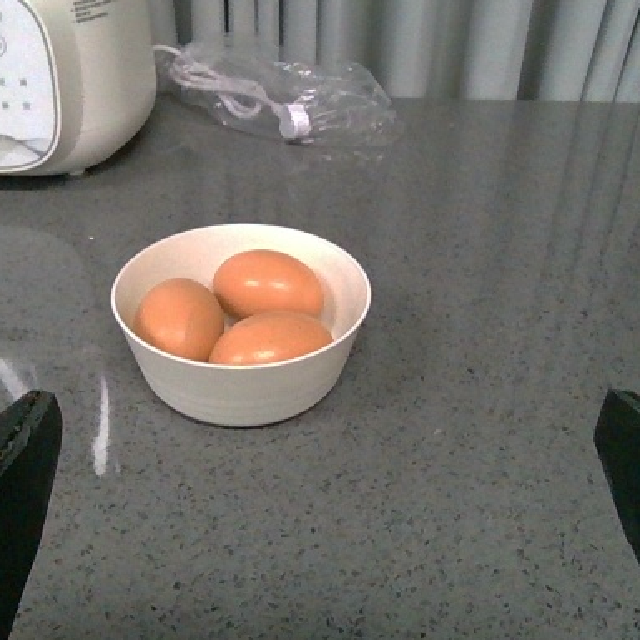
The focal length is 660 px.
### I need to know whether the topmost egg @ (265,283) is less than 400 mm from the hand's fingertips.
Yes

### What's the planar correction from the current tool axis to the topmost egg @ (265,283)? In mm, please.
7 left, 103 down

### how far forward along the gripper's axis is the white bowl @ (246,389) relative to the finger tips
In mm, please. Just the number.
132

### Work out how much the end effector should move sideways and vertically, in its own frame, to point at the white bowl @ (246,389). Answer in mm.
15 left, 111 down

